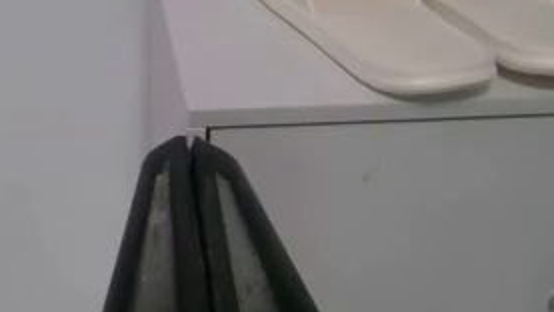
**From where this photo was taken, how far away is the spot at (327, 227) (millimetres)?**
I'd estimate 297 millimetres.

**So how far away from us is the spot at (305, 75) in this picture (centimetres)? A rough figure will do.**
Roughly 28 centimetres from the viewpoint.

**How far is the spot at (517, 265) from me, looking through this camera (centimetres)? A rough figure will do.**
About 35 centimetres.

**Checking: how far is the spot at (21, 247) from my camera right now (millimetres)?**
About 533 millimetres from the camera.

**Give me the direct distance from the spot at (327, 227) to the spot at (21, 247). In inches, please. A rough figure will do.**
About 13 inches, straight-line.

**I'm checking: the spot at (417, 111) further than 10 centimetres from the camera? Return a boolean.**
True

